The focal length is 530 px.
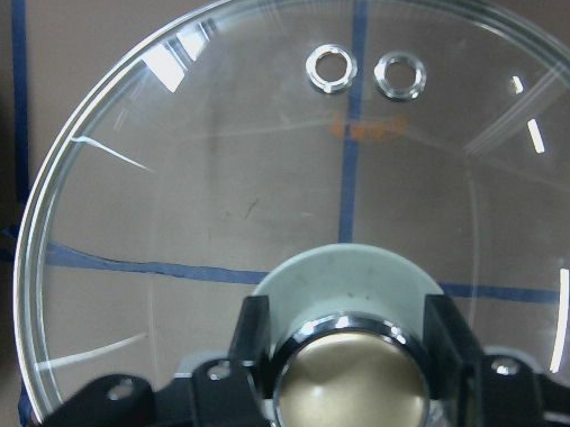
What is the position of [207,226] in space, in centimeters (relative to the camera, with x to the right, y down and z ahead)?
(-5.6, 0.9, 38.3)

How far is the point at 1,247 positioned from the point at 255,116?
8.58 inches

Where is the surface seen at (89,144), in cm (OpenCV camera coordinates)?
(-7.6, -2.7, 20.7)

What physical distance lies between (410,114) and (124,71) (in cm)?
21.7

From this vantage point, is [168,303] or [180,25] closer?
[180,25]

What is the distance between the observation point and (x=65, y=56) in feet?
1.239

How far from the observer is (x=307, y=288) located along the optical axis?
0.158 meters

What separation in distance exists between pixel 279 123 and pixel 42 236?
195mm

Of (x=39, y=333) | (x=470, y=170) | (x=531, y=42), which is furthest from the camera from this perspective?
(x=470, y=170)

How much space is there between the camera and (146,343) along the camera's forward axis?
38.2 cm

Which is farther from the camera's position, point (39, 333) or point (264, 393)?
point (39, 333)

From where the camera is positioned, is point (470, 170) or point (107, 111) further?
point (470, 170)

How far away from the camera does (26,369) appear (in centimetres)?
21.5

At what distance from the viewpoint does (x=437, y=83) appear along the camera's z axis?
347mm

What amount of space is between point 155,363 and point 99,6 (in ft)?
0.833

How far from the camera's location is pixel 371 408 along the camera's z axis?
136 millimetres

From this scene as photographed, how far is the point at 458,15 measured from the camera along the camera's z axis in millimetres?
188

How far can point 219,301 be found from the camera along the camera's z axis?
0.387 metres

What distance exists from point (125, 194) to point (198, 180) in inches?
1.99

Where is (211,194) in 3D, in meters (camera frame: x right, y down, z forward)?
(-0.052, -0.013, 0.379)

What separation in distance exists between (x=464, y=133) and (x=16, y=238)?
0.338 metres

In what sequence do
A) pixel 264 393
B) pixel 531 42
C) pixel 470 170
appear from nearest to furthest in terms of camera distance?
pixel 264 393, pixel 531 42, pixel 470 170

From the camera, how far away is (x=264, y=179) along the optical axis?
1.243 ft
